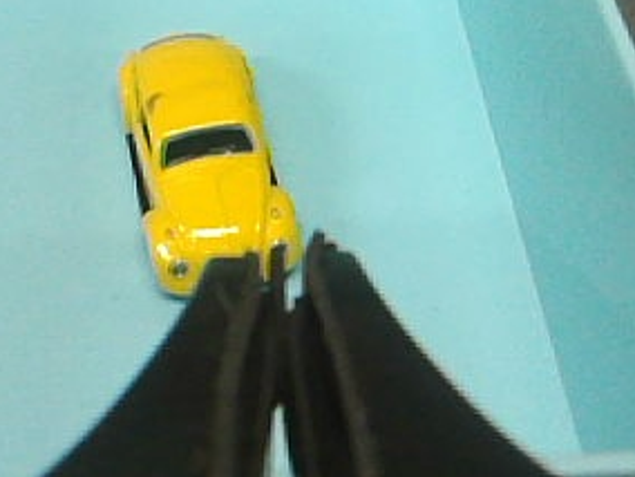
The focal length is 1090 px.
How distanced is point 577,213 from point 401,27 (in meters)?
0.136

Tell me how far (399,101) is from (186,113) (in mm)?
92

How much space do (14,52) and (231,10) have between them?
0.280 ft

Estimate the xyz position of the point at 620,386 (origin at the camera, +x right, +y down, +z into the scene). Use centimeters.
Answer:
(7.8, 3.7, 29.7)

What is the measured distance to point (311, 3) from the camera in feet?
1.404

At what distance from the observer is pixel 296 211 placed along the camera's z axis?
13.64 inches

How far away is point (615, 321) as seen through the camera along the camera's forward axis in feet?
0.968

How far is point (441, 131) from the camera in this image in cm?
39.3

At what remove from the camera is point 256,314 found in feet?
0.351

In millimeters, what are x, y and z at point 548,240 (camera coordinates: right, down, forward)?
(70, 0, 340)

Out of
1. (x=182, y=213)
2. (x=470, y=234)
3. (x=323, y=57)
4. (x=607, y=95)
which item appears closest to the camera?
(x=607, y=95)

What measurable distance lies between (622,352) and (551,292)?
0.171ft

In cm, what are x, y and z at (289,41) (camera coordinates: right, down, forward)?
(-1.1, -7.5, 41.6)

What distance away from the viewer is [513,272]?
1.181 ft

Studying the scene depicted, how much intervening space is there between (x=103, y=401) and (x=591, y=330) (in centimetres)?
14.1

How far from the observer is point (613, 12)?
0.944ft

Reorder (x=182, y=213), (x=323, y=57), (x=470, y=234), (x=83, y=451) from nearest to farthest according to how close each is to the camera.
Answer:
1. (x=83, y=451)
2. (x=182, y=213)
3. (x=470, y=234)
4. (x=323, y=57)

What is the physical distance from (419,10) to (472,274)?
122 mm

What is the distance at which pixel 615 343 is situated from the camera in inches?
11.66

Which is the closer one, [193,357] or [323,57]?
[193,357]

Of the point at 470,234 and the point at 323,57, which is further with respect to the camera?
the point at 323,57

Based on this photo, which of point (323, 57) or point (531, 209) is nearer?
point (531, 209)

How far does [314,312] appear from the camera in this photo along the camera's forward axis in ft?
0.357
